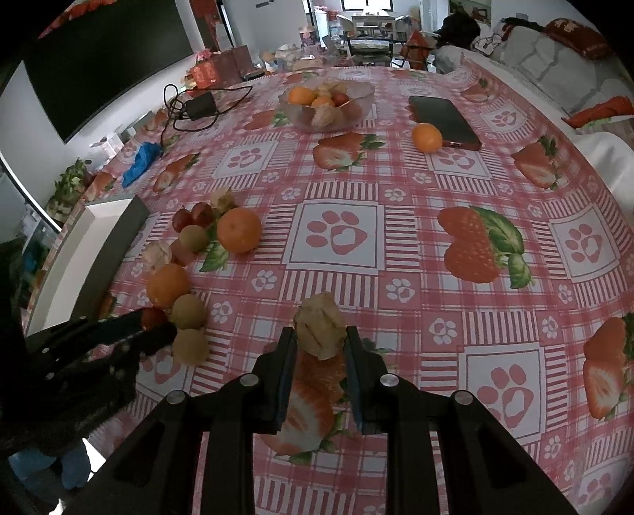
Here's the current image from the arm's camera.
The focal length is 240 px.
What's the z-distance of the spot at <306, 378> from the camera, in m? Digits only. 0.138
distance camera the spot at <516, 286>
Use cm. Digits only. 14.2
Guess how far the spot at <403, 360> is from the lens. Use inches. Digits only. 5.3
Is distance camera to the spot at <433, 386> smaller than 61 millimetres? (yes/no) no
